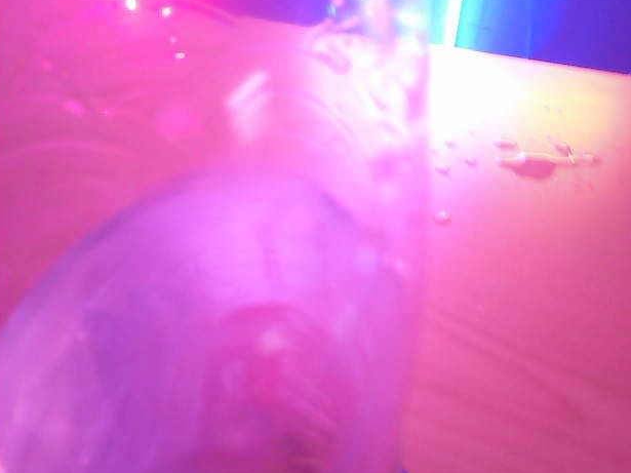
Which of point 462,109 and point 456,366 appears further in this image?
point 462,109

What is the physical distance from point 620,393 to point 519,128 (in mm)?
244

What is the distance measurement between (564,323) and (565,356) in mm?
21

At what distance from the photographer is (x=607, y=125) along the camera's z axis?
1.267 feet

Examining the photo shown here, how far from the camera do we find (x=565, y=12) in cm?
147.3

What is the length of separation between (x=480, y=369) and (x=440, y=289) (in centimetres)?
5.4

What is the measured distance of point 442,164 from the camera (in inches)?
14.25

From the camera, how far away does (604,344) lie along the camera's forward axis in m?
0.234

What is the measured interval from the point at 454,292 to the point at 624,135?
0.758 feet

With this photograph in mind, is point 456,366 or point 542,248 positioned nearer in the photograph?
point 456,366

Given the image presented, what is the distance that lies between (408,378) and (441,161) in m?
0.194

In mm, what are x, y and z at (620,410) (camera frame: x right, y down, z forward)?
(138, 79, 208)

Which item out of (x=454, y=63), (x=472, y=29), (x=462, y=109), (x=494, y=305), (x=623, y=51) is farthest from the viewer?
(x=472, y=29)

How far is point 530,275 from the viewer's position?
10.72 inches

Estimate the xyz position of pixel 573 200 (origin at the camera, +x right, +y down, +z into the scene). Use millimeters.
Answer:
(178, -25, 320)

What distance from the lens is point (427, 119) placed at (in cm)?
41.5

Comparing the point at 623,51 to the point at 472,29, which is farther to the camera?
the point at 472,29

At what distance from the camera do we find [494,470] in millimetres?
194

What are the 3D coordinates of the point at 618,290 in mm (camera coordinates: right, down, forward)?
(170, 30, 259)

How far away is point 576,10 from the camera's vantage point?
57.37 inches

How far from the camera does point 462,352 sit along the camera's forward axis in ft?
0.778

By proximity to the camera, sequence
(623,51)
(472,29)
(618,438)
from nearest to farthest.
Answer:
(618,438) < (623,51) < (472,29)
